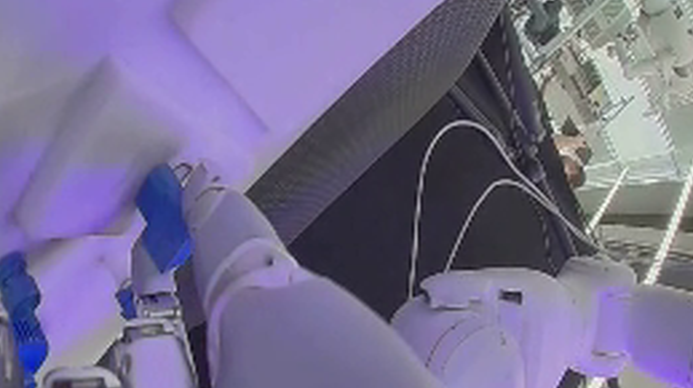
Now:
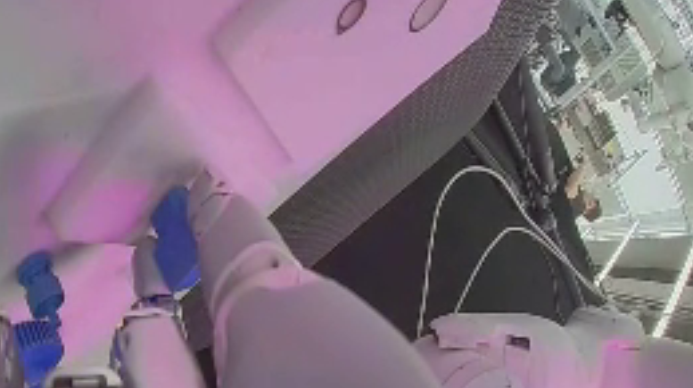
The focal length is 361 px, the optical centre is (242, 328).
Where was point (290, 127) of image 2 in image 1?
[263, 95]
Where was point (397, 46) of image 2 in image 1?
[371, 1]
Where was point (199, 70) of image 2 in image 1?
[160, 47]
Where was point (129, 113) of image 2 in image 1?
[89, 100]
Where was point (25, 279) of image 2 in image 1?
[0, 282]
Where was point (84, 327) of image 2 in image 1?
[65, 324]
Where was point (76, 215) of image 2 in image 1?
[46, 212]
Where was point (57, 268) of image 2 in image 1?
[32, 268]
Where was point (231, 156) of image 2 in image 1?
[203, 132]
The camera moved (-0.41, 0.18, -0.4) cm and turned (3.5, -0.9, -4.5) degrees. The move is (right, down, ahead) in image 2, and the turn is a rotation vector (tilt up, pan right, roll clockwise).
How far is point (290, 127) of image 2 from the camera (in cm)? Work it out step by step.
In image 1: (263, 95)
Lens distortion: too large to triangulate
Depth ≈ 14.2 cm
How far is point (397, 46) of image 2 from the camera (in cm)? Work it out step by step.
In image 1: (371, 1)
Lens distortion: too large to triangulate
Depth ≈ 13.3 cm
